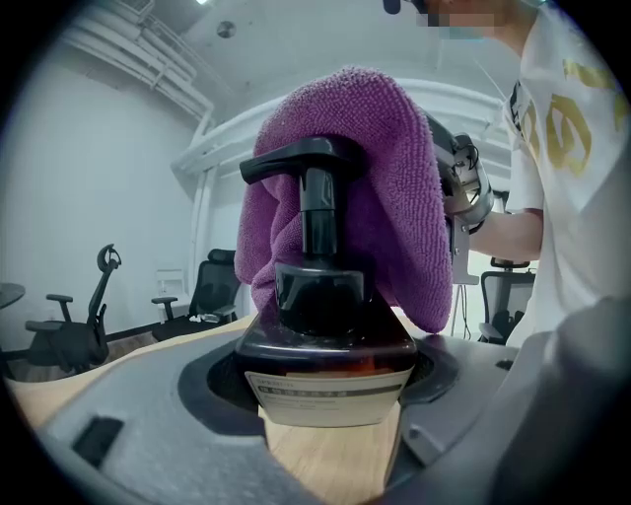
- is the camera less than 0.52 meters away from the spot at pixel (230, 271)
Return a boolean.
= False
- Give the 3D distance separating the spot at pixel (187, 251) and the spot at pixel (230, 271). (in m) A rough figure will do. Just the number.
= 0.9
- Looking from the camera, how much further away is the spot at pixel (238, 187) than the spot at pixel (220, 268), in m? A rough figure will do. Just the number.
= 0.2
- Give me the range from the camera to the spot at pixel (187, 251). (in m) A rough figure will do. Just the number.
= 1.5
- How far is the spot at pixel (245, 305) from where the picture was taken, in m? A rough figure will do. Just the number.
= 1.4
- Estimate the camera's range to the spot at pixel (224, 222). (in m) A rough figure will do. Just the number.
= 1.5
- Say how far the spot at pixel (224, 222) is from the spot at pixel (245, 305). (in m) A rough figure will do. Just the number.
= 0.9
